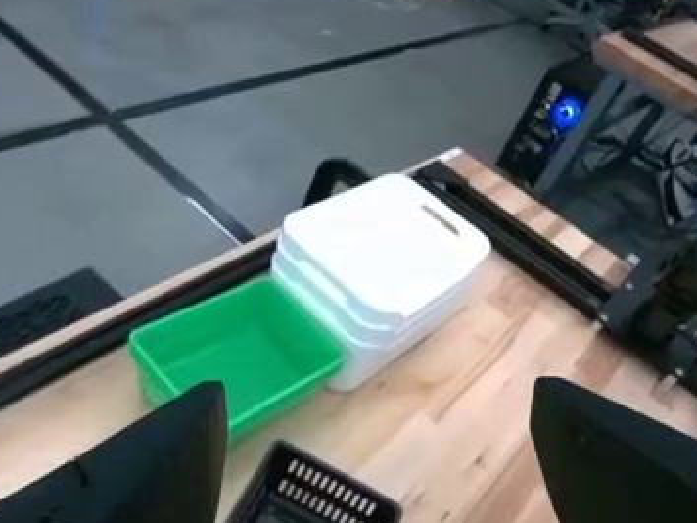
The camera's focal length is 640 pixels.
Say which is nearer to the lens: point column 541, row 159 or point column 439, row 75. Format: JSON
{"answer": "point column 541, row 159"}
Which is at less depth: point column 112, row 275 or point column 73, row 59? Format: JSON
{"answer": "point column 112, row 275"}
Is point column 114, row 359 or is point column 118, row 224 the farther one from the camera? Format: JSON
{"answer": "point column 118, row 224"}
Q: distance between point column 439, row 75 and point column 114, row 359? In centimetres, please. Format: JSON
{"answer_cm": 327}
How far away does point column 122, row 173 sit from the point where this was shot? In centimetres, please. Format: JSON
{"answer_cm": 205}
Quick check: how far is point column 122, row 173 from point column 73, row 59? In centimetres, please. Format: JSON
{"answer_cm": 73}
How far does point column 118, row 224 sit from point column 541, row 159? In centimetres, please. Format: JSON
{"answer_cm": 187}
